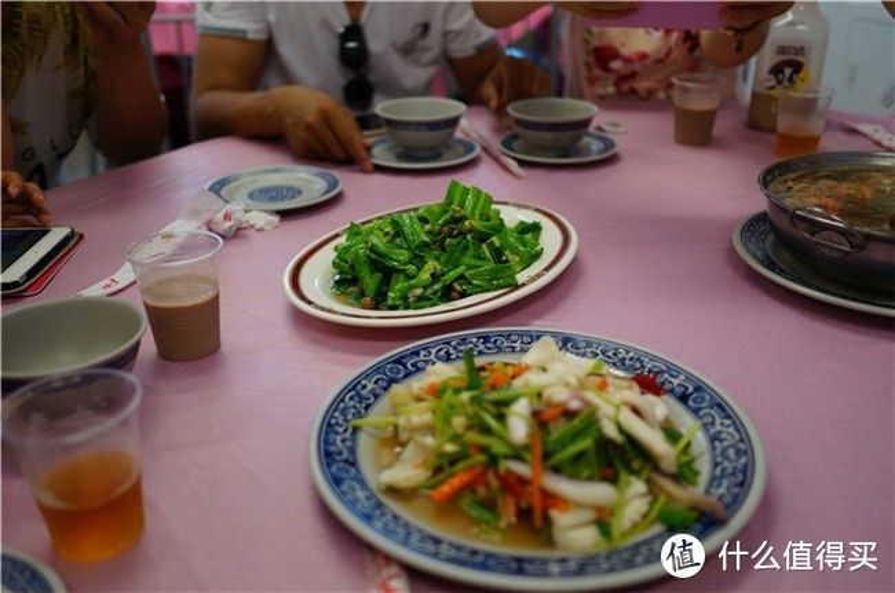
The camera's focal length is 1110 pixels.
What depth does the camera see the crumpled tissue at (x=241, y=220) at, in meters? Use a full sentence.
The z-distance from the camera to the crumpled tissue at (x=241, y=220) is 1.123 meters.
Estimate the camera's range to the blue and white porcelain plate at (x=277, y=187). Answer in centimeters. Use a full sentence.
The blue and white porcelain plate at (x=277, y=187) sits 122.4 centimeters from the camera.
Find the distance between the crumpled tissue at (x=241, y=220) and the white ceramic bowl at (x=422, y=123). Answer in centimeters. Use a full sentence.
The distance separating the crumpled tissue at (x=241, y=220) and the white ceramic bowl at (x=422, y=123) is roughly 26.9 centimeters.
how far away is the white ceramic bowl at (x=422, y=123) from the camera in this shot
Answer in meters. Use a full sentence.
The z-distance from the camera to the white ceramic bowl at (x=422, y=123) is 1.282 meters.
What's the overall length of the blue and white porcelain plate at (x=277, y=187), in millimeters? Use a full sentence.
The object referred to as the blue and white porcelain plate at (x=277, y=187) is roughly 147 millimeters long.
